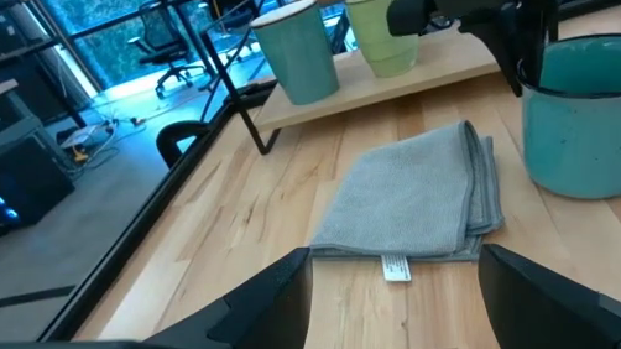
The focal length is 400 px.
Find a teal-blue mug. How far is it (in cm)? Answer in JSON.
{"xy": [598, 104], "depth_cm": 26.4}
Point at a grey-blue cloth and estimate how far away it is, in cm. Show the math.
Pixel: (415, 208)
Endpoints: (338, 191), (497, 191)
Apparent span = 497 - 338 = 159 px
True span ~ 15.4 cm
Depth = focal length * true span / apparent span = 400 * 15.4 / 159 = 38.7 cm
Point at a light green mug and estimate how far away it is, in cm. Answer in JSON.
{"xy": [390, 51], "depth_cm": 53.0}
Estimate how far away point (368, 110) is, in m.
0.60
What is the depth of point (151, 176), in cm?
294.4
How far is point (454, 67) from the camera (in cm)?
51.4
